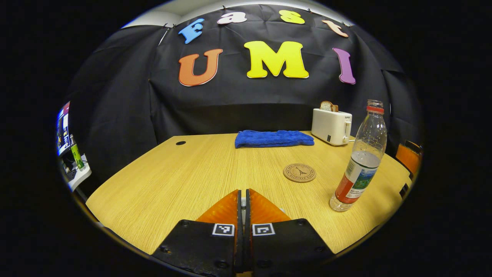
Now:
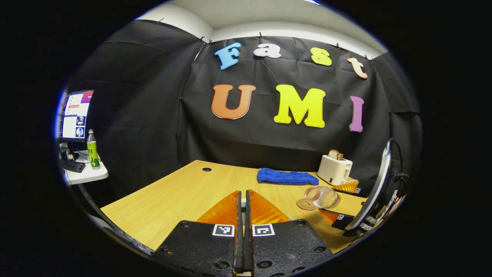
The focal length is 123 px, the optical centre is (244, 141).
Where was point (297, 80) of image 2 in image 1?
[267, 36]
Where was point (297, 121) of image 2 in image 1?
[275, 73]
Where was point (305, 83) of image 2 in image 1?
[277, 38]
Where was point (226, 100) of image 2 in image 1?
[193, 68]
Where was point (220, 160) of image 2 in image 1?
[197, 131]
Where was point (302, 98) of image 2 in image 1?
[276, 51]
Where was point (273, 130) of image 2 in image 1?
[247, 87]
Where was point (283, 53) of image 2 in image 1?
[248, 17]
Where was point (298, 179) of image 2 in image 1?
[285, 138]
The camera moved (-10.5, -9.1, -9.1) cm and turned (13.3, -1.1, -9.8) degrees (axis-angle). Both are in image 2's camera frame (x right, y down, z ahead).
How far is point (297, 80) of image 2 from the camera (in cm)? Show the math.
Same point in image 1: (267, 36)
Lens distortion: too large to triangulate
Depth by eye ≈ 69.8 cm
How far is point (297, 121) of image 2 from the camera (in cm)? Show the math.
Same point in image 1: (275, 73)
Lens distortion: too large to triangulate
Depth by eye ≈ 70.8 cm
